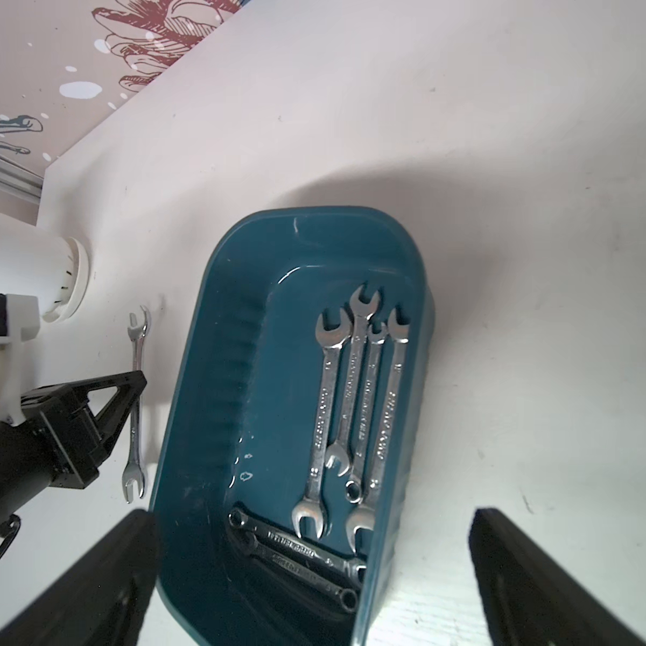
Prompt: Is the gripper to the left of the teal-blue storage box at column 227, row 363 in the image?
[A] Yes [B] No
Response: B

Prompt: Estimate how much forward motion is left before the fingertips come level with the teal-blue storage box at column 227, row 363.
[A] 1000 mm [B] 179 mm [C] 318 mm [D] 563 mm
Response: B

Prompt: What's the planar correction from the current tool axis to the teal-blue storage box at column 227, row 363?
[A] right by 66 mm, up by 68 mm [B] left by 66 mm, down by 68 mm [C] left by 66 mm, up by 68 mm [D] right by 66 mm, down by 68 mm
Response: B

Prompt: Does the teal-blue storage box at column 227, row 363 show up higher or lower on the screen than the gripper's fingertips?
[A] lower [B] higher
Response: B

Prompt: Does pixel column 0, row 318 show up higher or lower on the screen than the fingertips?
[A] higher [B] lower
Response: A

